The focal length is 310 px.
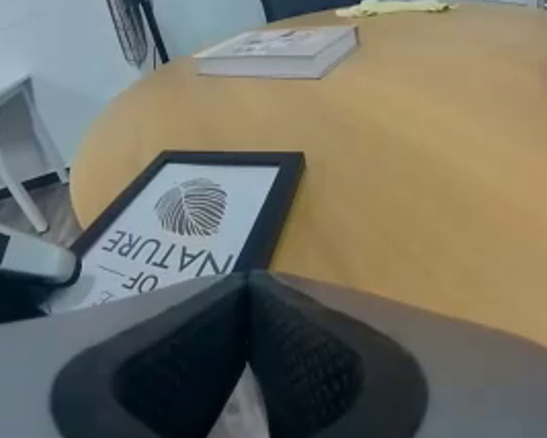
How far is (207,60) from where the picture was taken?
49.5cm

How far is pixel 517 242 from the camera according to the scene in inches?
6.51

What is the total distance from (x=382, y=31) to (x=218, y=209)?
20.72 inches

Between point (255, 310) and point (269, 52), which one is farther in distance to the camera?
point (269, 52)

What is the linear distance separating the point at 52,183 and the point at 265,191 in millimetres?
2191

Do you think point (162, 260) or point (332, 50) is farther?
point (332, 50)

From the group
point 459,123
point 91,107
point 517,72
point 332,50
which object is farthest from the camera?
point 91,107

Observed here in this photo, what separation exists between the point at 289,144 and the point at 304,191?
0.231 feet

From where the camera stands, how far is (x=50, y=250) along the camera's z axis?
0.574ft

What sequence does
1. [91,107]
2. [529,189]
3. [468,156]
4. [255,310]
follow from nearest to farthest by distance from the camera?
1. [255,310]
2. [529,189]
3. [468,156]
4. [91,107]

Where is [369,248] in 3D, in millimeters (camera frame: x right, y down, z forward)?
(58, 19, 192)

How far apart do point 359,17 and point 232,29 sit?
108.5cm

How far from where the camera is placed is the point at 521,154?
209mm

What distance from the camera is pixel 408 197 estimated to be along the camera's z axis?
0.212m

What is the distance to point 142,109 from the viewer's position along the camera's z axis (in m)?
0.451

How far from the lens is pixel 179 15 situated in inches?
53.56

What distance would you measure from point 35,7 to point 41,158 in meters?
0.965

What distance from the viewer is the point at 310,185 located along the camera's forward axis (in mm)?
243

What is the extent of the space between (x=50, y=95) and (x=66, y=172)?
54.7 centimetres

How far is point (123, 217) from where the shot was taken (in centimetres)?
24.3

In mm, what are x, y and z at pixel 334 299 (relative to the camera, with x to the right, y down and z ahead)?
(18, 25, 97)

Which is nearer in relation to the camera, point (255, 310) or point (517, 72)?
point (255, 310)

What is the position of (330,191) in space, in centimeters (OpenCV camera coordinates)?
(4.3, -2.0, 23.4)
